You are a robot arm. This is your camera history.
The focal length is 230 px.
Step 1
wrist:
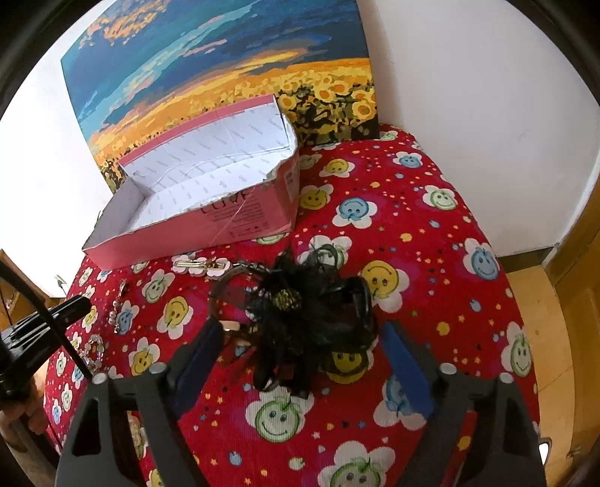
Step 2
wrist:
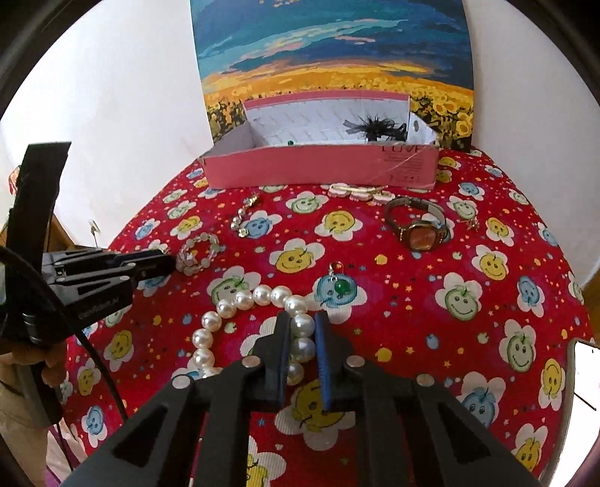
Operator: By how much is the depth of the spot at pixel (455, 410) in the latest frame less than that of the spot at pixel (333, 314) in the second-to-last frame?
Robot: 6.6 centimeters.
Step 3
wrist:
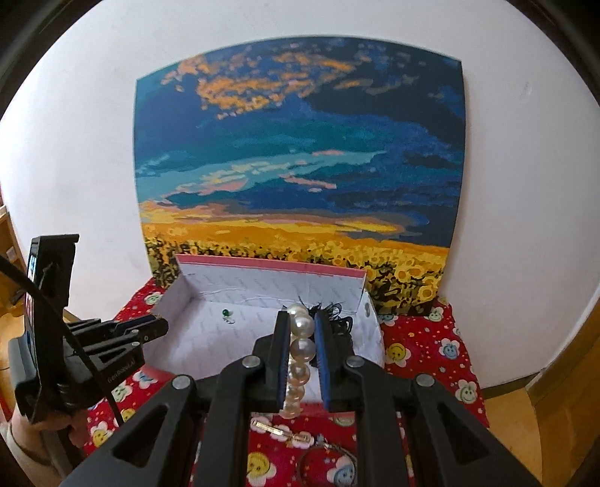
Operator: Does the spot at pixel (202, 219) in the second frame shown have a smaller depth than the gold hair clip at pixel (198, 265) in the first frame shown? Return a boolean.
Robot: False
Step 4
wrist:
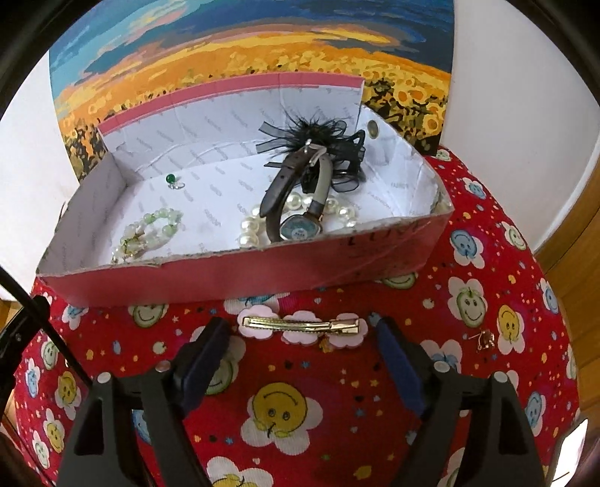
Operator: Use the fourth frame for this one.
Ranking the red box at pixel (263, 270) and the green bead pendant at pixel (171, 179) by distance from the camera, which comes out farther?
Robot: The green bead pendant.
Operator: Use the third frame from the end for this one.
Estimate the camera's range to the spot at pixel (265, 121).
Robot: 33.8 centimeters.
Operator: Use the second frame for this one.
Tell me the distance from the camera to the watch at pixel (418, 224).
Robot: 14.9 centimeters.
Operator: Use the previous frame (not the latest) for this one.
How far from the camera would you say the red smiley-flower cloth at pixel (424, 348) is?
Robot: 26.4 centimeters.
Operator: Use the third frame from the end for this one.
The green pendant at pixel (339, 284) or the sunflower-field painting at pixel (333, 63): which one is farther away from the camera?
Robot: The sunflower-field painting.
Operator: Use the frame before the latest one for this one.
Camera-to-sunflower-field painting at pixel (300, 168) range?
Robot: 26.0 centimeters.
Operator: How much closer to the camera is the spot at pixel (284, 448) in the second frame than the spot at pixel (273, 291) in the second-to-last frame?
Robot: 24.2 centimeters.
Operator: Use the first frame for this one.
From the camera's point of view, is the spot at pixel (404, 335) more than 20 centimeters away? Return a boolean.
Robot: False
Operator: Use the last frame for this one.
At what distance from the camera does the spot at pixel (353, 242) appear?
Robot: 9.5 centimeters.
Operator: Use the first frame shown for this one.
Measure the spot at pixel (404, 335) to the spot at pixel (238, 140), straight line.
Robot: 29.3 centimeters.
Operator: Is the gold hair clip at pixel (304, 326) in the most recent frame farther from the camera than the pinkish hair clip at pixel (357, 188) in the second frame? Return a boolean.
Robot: False
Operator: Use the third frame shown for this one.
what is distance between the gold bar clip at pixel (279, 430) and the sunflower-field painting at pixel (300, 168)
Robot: 28.7 centimeters.
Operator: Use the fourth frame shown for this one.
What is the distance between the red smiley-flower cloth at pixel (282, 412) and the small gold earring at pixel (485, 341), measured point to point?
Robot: 12.6 centimeters.
